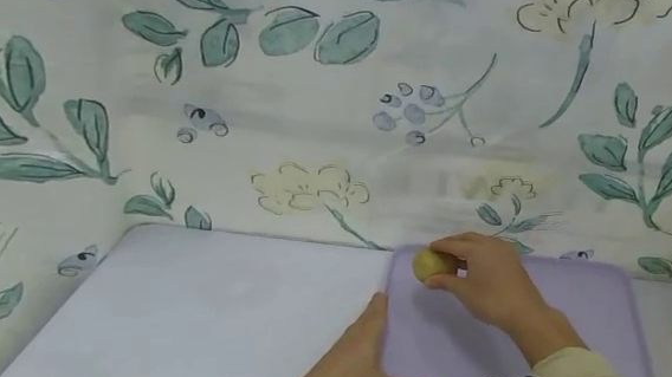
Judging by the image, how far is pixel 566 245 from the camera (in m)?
0.640

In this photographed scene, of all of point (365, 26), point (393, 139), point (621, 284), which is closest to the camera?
point (365, 26)

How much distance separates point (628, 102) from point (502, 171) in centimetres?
15.8

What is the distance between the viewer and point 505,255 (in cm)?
50.8

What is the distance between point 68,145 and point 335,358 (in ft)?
1.093

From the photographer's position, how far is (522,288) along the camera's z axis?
0.475 m

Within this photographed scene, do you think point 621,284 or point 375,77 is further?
point 621,284

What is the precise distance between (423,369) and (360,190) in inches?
8.79

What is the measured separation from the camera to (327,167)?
63.9 cm

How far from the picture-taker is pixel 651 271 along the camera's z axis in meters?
0.635

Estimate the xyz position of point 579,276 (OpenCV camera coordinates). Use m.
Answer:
(0.311, 0.129, 0.684)

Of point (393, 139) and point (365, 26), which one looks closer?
point (365, 26)

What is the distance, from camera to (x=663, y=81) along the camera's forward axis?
456 millimetres

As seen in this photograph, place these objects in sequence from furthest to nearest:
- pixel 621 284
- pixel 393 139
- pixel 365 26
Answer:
1. pixel 621 284
2. pixel 393 139
3. pixel 365 26

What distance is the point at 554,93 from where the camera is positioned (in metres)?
0.496

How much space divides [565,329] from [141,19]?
484mm

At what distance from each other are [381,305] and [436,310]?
0.228 ft

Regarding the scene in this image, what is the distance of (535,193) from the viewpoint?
590 mm

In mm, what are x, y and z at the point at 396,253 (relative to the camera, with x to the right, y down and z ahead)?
(72, 89, 696)

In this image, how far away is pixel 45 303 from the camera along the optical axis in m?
0.681

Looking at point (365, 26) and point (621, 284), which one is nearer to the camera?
point (365, 26)

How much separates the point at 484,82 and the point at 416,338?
30.6 cm

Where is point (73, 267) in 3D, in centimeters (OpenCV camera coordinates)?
(-26.4, 9.4, 70.3)
